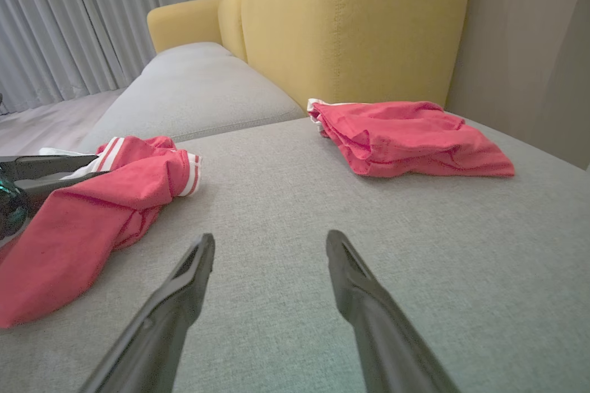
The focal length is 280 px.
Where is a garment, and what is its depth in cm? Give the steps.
Location: (40, 267)
Opposite edges: (49, 196), (105, 260)
Apparent size = sqrt((105 - 49)**2 + (260 - 196)**2) = 85 px
Physical size ~ 5.9 cm
Depth = focal length * physical size / apparent size = 280 * 5.9 / 85 = 19.4 cm
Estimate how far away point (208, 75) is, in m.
0.948
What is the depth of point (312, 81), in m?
0.647
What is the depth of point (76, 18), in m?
2.785
